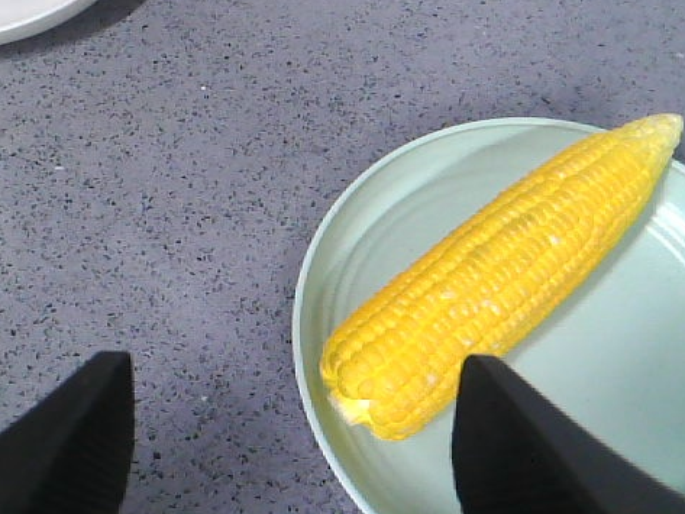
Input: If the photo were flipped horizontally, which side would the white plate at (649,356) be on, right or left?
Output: Left.
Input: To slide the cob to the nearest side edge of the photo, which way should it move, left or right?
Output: Right.
